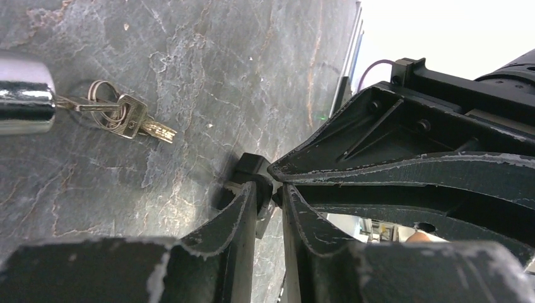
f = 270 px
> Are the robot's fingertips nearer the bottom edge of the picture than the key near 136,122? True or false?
true
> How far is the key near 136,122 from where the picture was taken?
about 5.1 in
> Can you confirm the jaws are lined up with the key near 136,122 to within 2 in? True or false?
false
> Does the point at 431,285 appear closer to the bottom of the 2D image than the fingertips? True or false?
true
